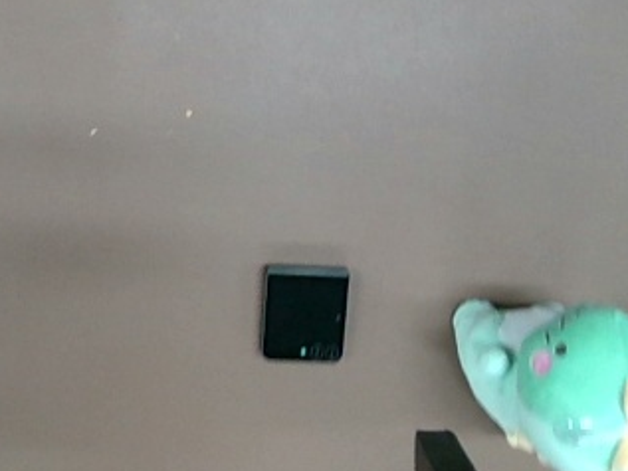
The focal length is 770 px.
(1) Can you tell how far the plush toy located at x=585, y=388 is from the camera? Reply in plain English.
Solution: The camera sees the plush toy located at x=585, y=388 at a depth of 54.7 centimetres.
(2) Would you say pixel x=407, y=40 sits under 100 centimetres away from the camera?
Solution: Yes
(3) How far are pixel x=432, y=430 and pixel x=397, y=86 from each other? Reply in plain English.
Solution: A straight line from pixel x=432, y=430 to pixel x=397, y=86 would be 31.4 centimetres long.
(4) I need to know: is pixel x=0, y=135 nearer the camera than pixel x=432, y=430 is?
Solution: Yes
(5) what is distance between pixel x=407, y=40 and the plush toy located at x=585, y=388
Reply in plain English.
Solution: distance from pixel x=407, y=40 to the plush toy located at x=585, y=388 is roughly 30.2 centimetres
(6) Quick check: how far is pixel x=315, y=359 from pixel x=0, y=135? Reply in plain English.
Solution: The real-world distance between pixel x=315, y=359 and pixel x=0, y=135 is approximately 32.9 centimetres.
